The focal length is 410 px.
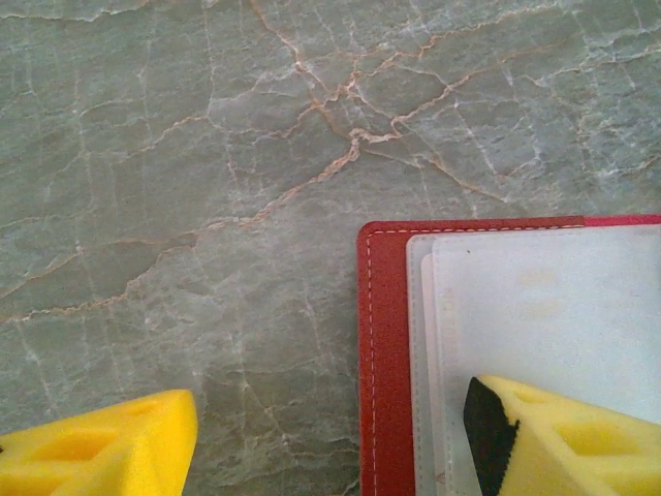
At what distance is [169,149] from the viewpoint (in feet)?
0.40

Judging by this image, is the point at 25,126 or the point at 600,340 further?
the point at 25,126

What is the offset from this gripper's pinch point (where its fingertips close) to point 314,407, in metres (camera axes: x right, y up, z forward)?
(-0.004, -0.007, 0.014)

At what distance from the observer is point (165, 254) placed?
118 mm

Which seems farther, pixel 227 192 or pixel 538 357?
pixel 227 192

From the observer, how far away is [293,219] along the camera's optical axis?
0.378 feet

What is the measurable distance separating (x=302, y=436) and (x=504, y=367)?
54mm

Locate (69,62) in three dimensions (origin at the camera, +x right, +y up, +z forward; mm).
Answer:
(-84, 61, 131)

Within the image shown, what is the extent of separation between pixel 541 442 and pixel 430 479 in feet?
0.15

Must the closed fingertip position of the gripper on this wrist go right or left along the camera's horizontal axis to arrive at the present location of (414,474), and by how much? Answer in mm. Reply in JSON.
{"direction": "right", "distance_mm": 21}

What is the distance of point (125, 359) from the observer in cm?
11.5

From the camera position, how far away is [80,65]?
13.1 centimetres

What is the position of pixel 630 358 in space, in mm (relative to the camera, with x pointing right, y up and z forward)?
(72, -26, 95)

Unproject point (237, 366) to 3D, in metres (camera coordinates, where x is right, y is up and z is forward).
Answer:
(-0.024, -0.032, 0.111)

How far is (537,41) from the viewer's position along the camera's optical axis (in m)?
0.11

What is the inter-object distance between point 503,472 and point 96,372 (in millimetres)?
107

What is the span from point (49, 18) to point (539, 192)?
0.16 m

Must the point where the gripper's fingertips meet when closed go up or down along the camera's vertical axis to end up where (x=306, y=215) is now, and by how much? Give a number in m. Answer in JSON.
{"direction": "up", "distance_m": 0.044}

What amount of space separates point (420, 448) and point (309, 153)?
0.277ft

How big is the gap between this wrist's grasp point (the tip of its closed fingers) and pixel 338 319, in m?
0.02

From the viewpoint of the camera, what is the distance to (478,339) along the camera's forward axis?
0.318 ft

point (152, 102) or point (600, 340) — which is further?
point (152, 102)

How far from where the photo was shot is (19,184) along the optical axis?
0.13 m

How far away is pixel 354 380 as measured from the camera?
0.351ft

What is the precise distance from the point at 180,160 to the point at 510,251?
97mm
